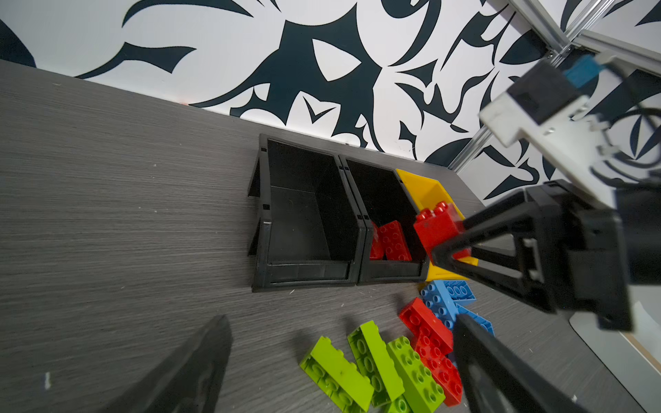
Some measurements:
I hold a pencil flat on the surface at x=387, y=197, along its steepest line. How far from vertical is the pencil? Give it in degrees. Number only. 0
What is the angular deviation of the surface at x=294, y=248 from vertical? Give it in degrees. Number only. 87
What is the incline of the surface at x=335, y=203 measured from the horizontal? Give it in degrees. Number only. 90
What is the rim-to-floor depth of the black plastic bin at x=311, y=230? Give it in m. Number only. 0.079
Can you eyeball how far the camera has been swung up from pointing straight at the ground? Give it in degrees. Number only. 52
